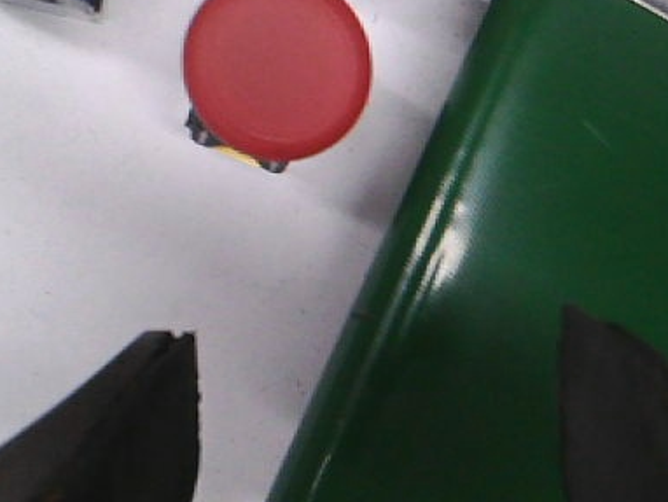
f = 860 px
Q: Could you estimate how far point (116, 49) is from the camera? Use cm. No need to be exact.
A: Approximately 24 centimetres.
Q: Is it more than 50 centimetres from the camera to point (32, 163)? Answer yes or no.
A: No
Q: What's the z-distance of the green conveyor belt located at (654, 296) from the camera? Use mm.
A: About 197 millimetres.
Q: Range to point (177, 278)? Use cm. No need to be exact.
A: Somewhere near 25 centimetres.
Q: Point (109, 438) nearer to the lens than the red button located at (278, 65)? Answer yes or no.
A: Yes
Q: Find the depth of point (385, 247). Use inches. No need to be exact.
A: Roughly 8 inches.
